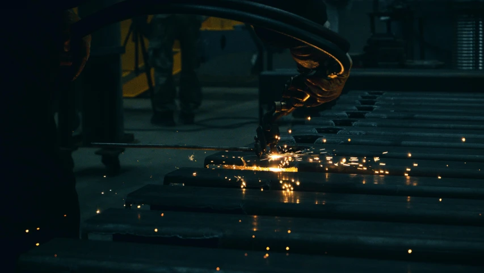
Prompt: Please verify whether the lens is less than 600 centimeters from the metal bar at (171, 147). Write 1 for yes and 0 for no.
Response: 1

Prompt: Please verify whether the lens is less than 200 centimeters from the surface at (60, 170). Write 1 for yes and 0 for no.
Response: 0

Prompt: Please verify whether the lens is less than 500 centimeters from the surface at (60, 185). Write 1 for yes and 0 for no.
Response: 1

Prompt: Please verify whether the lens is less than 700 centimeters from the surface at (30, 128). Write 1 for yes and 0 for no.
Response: 1

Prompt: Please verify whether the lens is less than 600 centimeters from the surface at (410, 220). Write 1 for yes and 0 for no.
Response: 1

